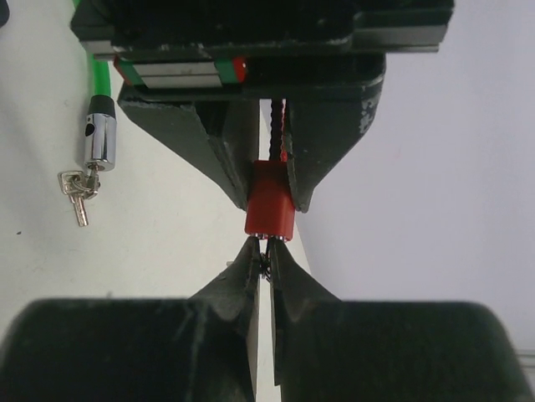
The rigid red lock located at <270, 207> or the silver cylinder located at <101, 126>: which is closer to the fingertips of the gripper?
(a) the silver cylinder
(b) the rigid red lock

(b)

With a forward move of 10 centimetres, do the fingertips end up short of where they'd be level with the thin silver key located at <68, 177>?
(a) No
(b) Yes

(a)

So in this shot, is the thin silver key located at <68, 177> right or left of the rigid red lock located at <270, 207>?
(a) left
(b) right

(a)

